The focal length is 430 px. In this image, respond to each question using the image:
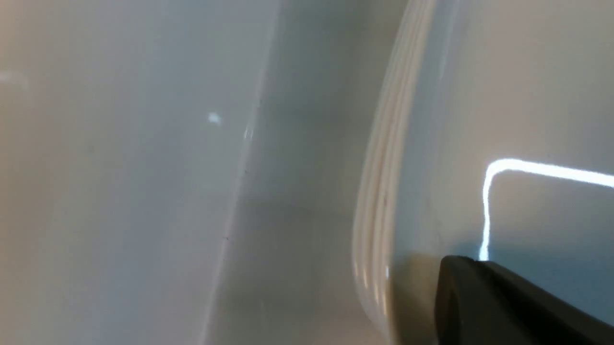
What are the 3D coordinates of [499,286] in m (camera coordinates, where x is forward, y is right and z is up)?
(0.097, 0.043, -0.024)

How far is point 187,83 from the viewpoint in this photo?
160 mm

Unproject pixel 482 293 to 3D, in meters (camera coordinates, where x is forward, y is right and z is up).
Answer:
(0.094, 0.037, -0.025)

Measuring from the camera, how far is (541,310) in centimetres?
8.8

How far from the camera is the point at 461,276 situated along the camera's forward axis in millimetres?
101

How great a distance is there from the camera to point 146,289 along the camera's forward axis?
0.159 metres

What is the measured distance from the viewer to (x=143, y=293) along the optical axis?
0.159 meters

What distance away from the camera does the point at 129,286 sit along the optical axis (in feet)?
0.522

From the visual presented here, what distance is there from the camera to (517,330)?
81 mm

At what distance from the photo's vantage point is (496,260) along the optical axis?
132 mm

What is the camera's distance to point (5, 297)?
15.7 centimetres
